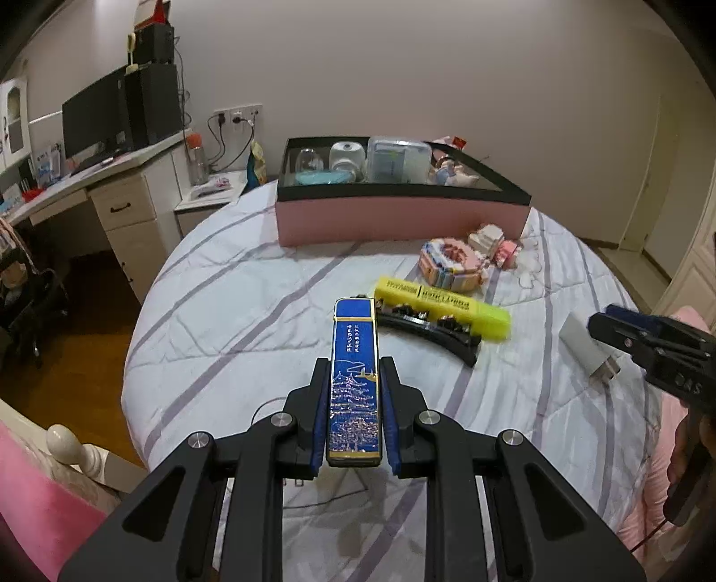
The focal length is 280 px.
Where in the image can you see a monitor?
(94, 117)

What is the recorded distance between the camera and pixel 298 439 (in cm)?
7.0

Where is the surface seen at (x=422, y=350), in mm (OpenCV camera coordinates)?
(44, 35, 166)

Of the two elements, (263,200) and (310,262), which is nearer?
(310,262)

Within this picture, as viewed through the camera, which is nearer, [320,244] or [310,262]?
[310,262]

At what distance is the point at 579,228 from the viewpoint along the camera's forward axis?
177.7 cm

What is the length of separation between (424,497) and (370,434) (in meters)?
0.061

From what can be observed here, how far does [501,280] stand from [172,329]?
0.273 m

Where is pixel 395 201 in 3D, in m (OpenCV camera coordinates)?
(0.039, -0.084, 0.238)

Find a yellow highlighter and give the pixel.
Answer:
(443, 300)

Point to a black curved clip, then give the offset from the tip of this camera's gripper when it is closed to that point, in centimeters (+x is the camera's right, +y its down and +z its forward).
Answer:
[429,327], offset (5.0, -1.4, 3.9)

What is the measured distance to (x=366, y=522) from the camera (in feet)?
0.299

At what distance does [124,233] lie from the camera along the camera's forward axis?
80.0 centimetres

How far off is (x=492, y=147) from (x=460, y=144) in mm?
251

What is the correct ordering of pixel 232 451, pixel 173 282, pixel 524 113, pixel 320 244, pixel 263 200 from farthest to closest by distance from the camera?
1. pixel 524 113
2. pixel 263 200
3. pixel 320 244
4. pixel 173 282
5. pixel 232 451

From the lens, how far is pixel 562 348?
168 millimetres

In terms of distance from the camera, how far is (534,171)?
1421 millimetres

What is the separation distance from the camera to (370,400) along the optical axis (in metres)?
0.089

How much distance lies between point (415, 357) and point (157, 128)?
4.160 feet

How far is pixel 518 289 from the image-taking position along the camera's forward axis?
0.218 m
